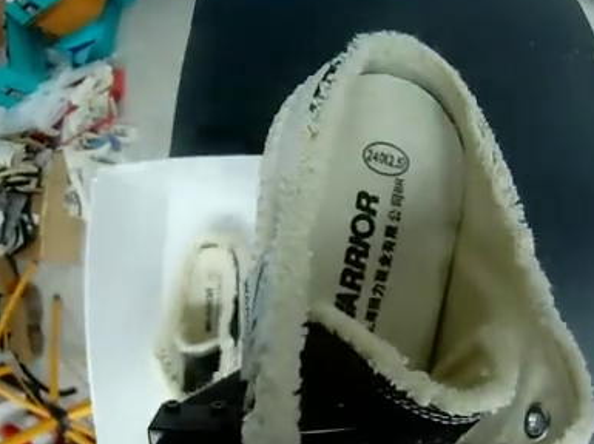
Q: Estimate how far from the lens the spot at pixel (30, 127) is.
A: Roughly 112.0 cm
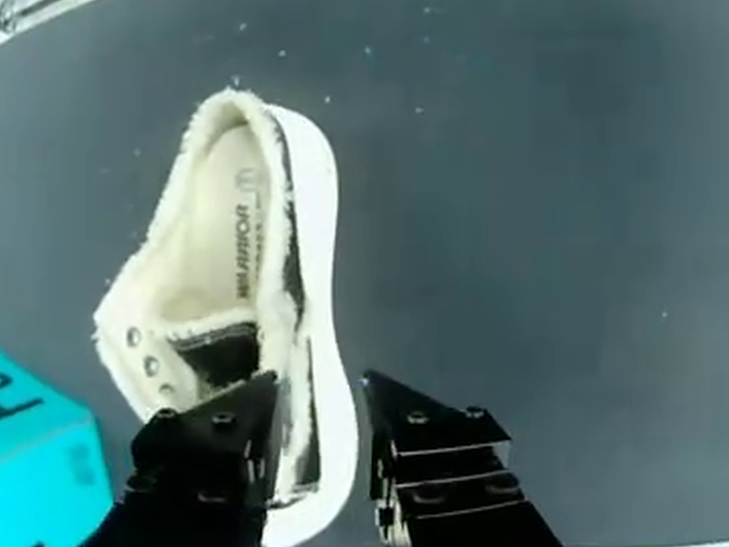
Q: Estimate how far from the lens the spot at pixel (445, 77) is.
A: Roughly 20.4 cm
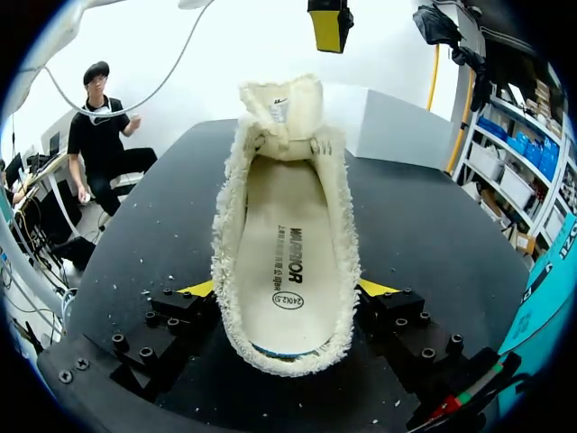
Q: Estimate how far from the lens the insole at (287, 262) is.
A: Roughly 12.1 cm
